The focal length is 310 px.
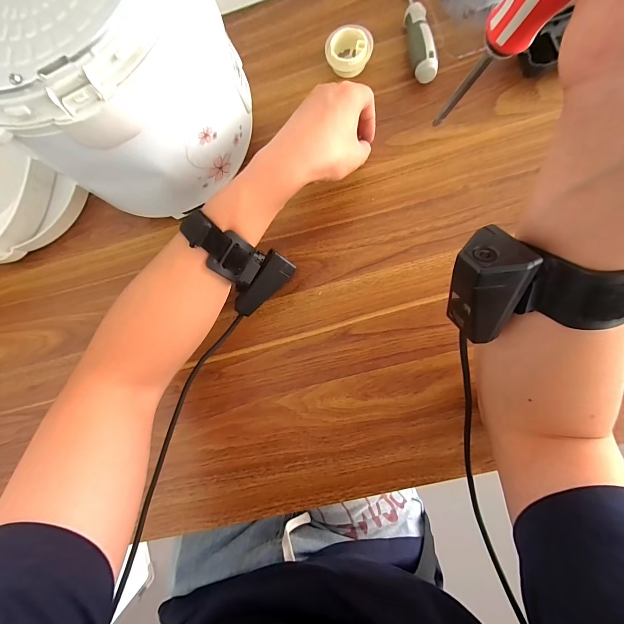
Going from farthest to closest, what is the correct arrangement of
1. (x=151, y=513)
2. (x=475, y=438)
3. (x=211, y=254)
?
(x=151, y=513) > (x=475, y=438) > (x=211, y=254)

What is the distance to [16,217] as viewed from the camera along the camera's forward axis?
0.360 metres

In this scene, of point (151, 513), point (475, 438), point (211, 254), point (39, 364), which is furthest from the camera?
point (39, 364)

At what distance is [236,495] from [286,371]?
14.1 cm

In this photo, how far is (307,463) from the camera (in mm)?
327

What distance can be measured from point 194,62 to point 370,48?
22.4 cm

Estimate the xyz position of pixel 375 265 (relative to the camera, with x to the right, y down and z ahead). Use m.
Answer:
(0.069, -0.051, 0.342)

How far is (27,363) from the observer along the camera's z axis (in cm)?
38.2

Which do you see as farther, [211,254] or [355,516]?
[355,516]

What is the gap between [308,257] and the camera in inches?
13.91

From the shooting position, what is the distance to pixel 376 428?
321 mm

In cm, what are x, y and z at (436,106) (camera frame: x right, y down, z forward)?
(14.1, -23.4, 35.4)

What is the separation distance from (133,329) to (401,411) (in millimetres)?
259

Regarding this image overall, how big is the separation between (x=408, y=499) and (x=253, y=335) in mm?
340

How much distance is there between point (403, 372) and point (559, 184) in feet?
0.719

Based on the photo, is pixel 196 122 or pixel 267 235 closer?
pixel 196 122

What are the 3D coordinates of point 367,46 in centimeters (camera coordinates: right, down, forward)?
(6.2, -30.0, 35.1)

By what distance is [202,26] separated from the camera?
0.234m

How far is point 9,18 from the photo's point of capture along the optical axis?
201mm

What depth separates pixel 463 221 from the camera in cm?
33.2

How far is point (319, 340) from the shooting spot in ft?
1.117

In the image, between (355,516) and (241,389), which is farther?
(355,516)

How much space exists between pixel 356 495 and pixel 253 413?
13.6 cm
